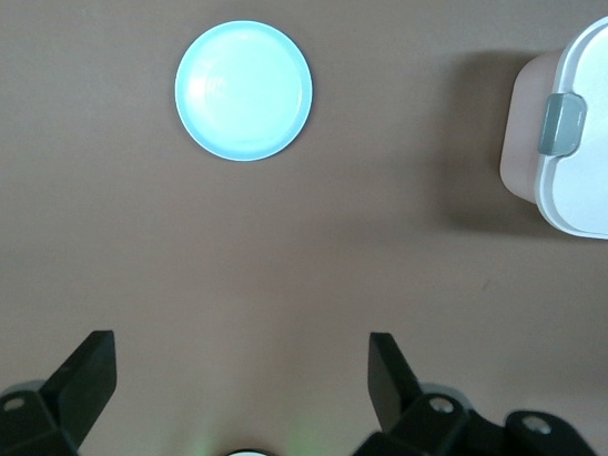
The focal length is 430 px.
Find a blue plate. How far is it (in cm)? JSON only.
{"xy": [244, 79], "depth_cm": 58.8}
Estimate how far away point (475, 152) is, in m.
0.61
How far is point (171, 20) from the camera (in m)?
0.58
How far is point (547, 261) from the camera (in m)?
0.64
